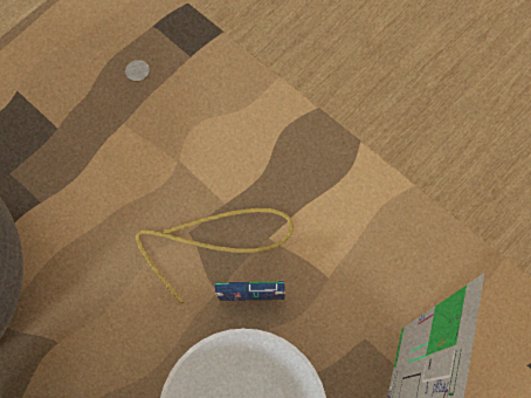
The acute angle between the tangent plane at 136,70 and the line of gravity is 90 degrees.
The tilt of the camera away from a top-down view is 22 degrees.
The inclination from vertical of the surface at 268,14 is 90 degrees.
